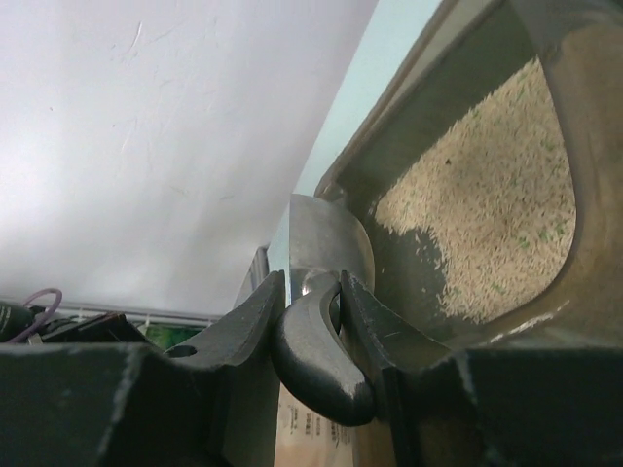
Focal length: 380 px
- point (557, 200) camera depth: 26 centimeters
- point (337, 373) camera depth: 9 centimeters
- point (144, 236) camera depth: 86 centimeters
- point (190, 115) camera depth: 70 centimeters
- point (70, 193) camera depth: 75 centimeters
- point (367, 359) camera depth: 7 centimeters
